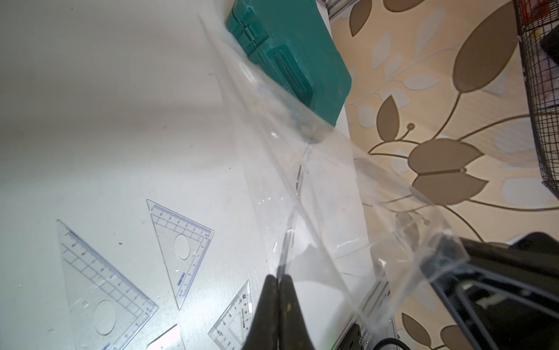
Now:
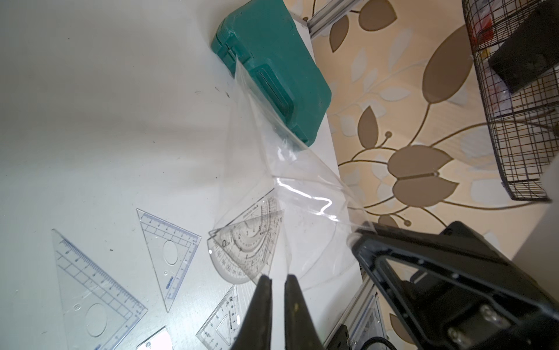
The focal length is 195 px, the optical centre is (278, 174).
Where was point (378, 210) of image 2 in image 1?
[395, 207]
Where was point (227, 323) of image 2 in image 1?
[240, 321]
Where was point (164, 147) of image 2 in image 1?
[175, 133]
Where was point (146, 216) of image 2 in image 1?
[157, 208]
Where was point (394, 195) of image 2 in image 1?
[413, 193]
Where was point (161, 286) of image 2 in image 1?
[173, 282]
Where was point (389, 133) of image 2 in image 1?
[411, 125]
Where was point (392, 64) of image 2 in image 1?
[419, 49]
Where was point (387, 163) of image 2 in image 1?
[407, 157]
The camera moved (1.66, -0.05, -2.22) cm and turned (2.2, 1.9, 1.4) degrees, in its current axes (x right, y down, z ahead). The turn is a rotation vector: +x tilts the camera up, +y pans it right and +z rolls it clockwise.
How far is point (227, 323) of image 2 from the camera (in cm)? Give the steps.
In image 1: (240, 321)
Lens distortion: small, but non-square pixels can throw off triangulation
Depth ≈ 27.1 cm
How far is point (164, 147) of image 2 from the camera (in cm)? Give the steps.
In image 1: (175, 133)
Lens distortion: small
Corrected for the turn = (175, 133) rotated by (-2.2, -1.9, -1.4) degrees = (166, 143)
Shift in y = 143 − 147 = -4 px, too small to triangulate
Depth ≈ 24.8 cm
